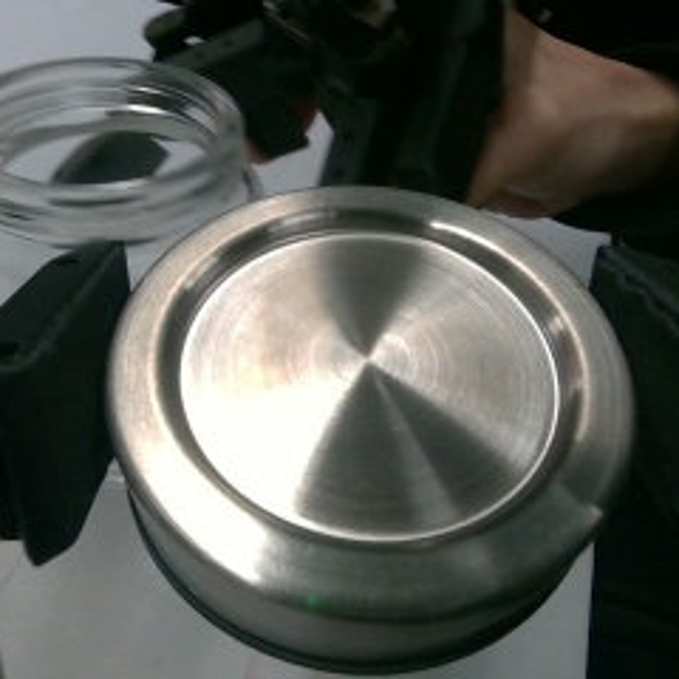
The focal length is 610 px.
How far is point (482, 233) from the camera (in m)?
0.10
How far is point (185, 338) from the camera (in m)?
0.09
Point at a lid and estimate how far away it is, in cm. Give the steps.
Pixel: (372, 403)
Edge pixels: (112, 383), (628, 426)
Size in the image = sqrt((628 - 112)^2 + (426 - 383)^2) = 518 px
Actual size ≈ 7.0 cm
Depth = focal length * actual size / size in the image = 610 * 7.0 / 518 = 8.2 cm
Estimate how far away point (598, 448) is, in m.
0.08
